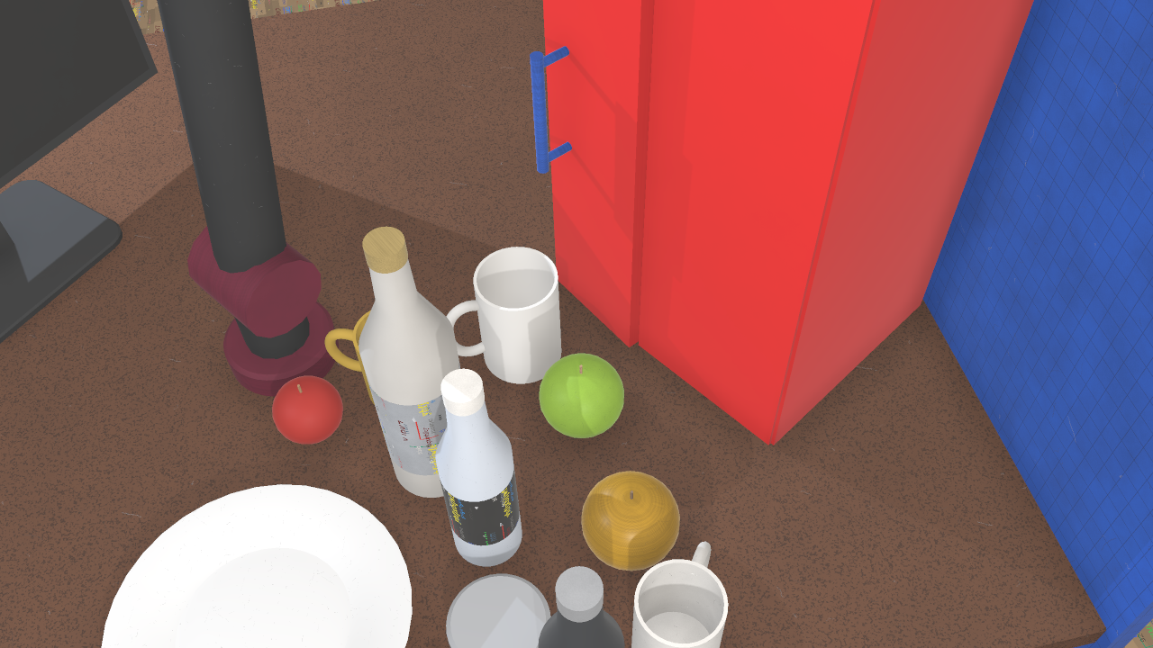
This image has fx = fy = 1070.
- depth of the bottle at (406,363)
Answer in millimetres. Digits only.
= 816
- Kindly provide the distance between the mug at (519,330) and the spot at (888,378). Answer in millimetres. Digits only.
= 366
- Please report the distance between the lens and the mug at (519,330). Answer in millimetres. Digits only.
= 979
- What's the depth to the spot at (627,373) in millimetres? Digits only.
= 1050
- Is the spot at (888,378) at less than 600 millimetres from the camera? Yes or no?
= no
- dist the spot at (627,373) to the bottle at (406,363) in millimetres? Digits only.
= 296
